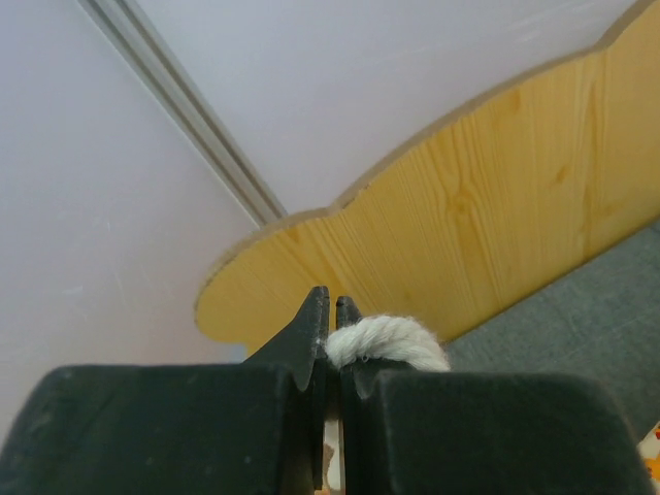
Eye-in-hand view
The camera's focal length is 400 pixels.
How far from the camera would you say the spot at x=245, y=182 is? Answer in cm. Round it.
Depth: 51 cm.
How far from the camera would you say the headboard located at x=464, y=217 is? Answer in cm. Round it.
Somewhere near 24 cm.
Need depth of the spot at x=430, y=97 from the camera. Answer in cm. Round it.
Somewhere near 35 cm.
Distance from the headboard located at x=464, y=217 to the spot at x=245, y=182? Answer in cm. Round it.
33 cm or so.
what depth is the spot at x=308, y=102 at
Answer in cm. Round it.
Its depth is about 40 cm.
